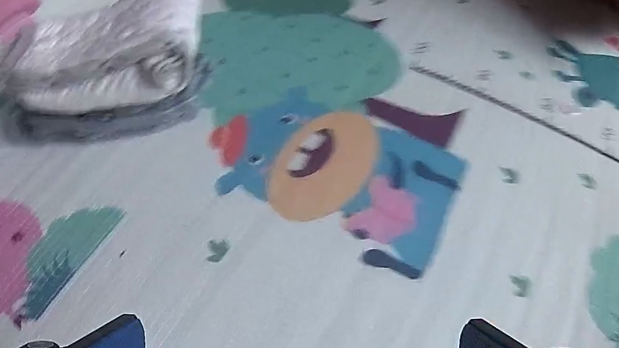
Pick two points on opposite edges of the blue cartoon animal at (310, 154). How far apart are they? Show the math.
Actual span: about 26.5 cm
Opposite edges: (224, 126), (451, 201)
Span in pixels = sqrt((451 - 224)^2 + (201 - 126)^2) = 239 px
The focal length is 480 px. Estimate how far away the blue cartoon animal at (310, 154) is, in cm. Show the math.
Depth = focal length * actual span / span in pixels = 480 * 26.5 / 239 = 53.2 cm
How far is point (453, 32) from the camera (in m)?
0.679
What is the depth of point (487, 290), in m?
0.427
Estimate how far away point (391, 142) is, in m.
0.533
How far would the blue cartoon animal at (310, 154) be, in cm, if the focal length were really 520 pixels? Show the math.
Depth = focal length * actual span / span in pixels = 520 * 26.5 / 239 = 57.7 cm
